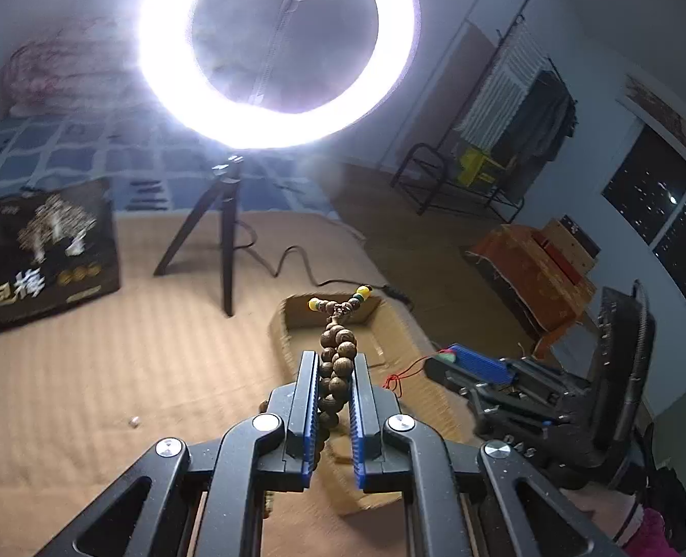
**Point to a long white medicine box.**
No long white medicine box in this image.

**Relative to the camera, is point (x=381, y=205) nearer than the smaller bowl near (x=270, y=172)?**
Not visible.

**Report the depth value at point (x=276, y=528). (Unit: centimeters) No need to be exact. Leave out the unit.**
23

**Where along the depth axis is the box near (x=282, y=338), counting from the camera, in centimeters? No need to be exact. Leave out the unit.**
34

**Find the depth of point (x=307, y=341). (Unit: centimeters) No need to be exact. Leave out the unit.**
42

